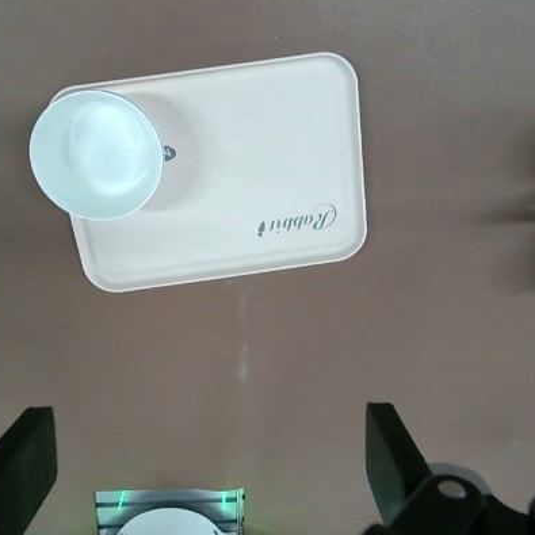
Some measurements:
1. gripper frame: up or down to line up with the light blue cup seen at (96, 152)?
It's up.
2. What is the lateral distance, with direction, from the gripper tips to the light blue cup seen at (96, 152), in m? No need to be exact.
About 0.14 metres left.
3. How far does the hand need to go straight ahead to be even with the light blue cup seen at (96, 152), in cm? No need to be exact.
Approx. 36 centimetres.
